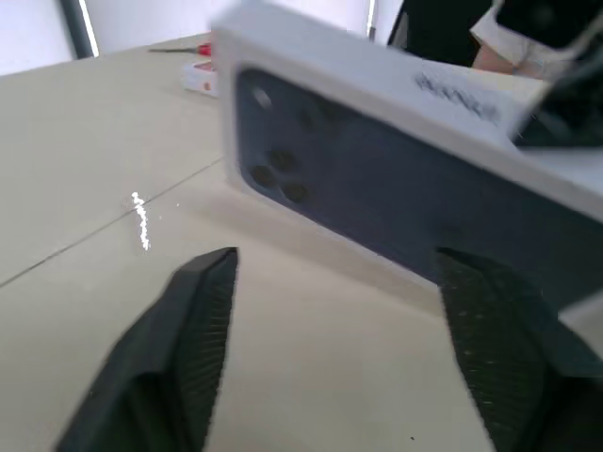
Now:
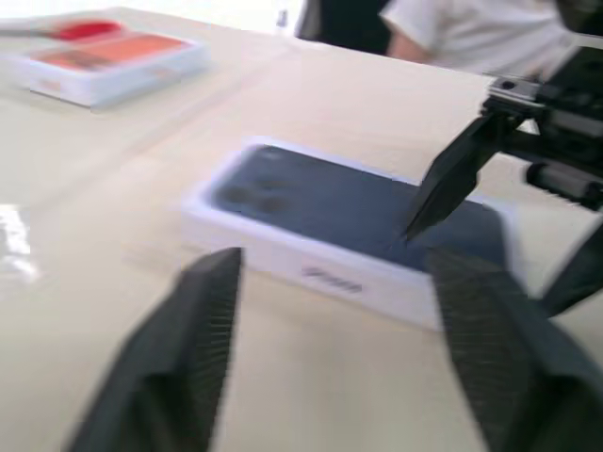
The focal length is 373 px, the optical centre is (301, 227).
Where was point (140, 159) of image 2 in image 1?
hidden
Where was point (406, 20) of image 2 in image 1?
[493, 36]
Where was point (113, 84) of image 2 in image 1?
hidden
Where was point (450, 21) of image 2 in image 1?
hidden
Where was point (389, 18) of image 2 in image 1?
[476, 33]
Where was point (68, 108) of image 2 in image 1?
[212, 102]
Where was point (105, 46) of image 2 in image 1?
hidden
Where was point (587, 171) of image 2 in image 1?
out of view
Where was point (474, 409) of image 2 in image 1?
on the gripper
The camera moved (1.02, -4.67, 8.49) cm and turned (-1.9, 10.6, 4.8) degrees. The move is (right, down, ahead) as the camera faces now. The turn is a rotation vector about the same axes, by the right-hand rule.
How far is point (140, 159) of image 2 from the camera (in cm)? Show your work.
Same point in image 1: hidden, so can't triangulate
Estimated depth ≈ 28.2 cm
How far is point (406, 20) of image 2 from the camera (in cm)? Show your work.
Same point in image 1: (493, 36)
Lens distortion: small
Without the rotation = (493, 36) rotated by (1.9, -10.6, -4.8) degrees = (399, 22)
Parallax in x = 399 - 406 = -7 px, too small to triangulate
Estimated depth ≈ 88.7 cm
